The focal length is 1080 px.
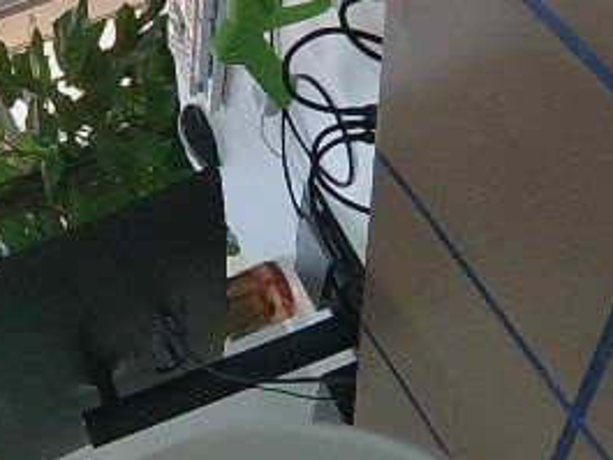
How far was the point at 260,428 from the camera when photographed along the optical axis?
13.4cm

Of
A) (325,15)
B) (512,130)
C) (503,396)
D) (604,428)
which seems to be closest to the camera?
(512,130)

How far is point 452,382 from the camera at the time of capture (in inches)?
32.77

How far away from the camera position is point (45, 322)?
102.8 cm

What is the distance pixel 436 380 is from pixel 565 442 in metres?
0.18

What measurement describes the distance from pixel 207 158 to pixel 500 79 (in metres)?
1.01

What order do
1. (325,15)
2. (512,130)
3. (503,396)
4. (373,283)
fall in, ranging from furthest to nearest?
(325,15) > (373,283) > (503,396) > (512,130)

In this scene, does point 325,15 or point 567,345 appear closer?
point 567,345

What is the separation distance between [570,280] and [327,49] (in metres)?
0.47

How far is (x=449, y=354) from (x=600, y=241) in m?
0.27

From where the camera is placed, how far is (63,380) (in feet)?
3.71

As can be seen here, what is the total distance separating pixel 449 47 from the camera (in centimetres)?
62.6

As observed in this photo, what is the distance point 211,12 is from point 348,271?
33.8 cm

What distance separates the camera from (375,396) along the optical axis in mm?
1029

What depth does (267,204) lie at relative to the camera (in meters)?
1.40

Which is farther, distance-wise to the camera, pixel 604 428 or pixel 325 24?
pixel 325 24

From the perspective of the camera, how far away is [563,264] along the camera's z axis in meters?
0.60

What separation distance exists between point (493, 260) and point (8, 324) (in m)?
0.51

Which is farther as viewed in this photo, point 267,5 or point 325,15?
point 325,15

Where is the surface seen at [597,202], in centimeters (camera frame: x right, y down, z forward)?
(14.3, -1.4, 54.9)

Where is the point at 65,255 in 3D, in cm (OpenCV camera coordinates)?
(-21.8, 2.3, 96.3)

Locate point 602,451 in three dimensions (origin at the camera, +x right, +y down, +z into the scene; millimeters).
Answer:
(171, 129, 654)

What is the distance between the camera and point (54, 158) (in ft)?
9.74
